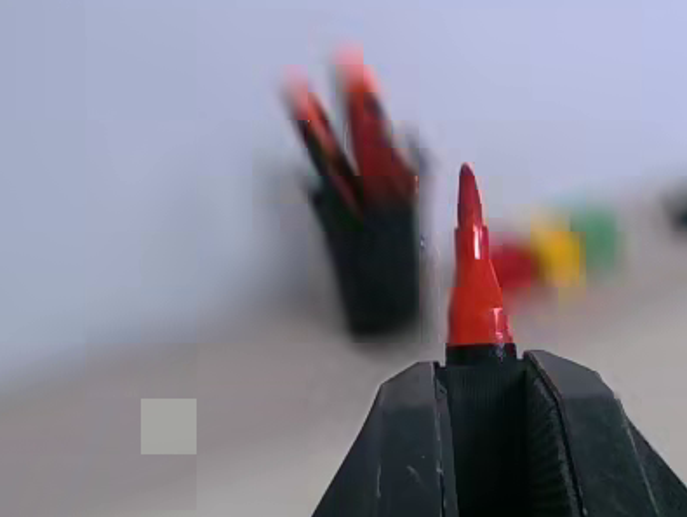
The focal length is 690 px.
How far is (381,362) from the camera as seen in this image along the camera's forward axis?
44.5 cm

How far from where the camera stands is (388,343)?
0.462 meters

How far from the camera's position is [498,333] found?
0.312 feet

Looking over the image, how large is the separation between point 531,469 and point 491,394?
0.036ft

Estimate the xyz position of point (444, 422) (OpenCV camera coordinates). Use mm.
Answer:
(11, 18, 75)

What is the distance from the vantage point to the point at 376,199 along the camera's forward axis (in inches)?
16.60

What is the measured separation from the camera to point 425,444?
71 millimetres

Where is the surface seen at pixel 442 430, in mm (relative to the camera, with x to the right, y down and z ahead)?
(11, 19, 73)

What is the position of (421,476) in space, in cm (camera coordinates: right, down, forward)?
(0.8, 2.2, 6.6)

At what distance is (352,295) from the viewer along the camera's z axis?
453 mm

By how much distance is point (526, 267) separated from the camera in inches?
19.09

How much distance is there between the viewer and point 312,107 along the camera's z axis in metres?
0.446

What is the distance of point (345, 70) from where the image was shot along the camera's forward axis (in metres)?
0.417
